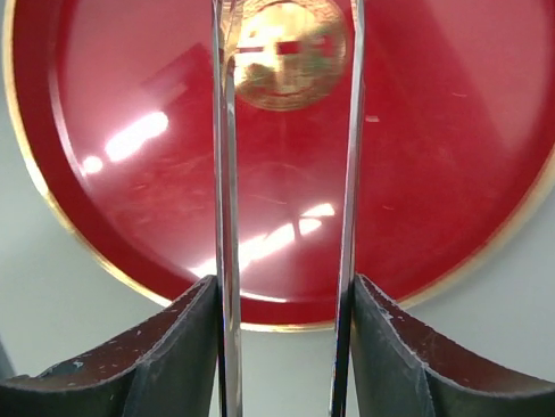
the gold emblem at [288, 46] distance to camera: 25.0 cm.
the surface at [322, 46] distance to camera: 24.7 cm.
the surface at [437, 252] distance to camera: 23.0 cm.
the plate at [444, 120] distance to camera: 23.5 cm.
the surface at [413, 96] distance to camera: 23.9 cm.
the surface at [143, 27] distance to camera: 26.5 cm.
